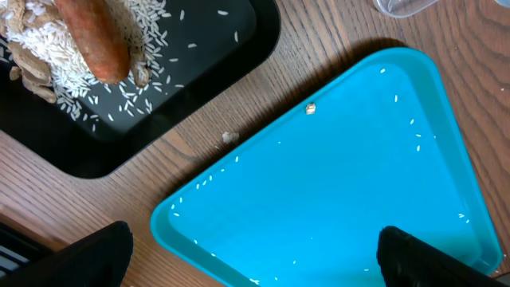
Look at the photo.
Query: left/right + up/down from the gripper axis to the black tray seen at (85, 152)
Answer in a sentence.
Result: The gripper should go 136 millimetres to the left and 24 millimetres down.
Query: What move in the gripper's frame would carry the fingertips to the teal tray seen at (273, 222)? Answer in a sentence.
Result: The gripper should go 20 millimetres to the right, 134 millimetres down and 151 millimetres forward.
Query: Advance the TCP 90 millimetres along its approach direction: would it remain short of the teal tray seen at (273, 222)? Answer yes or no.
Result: Yes
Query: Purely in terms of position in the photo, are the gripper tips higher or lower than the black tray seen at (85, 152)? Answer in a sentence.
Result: In the photo, the gripper tips appear lower than the black tray seen at (85, 152).
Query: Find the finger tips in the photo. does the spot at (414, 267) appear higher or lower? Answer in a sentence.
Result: In the photo, the spot at (414, 267) appears lower than the finger tips.
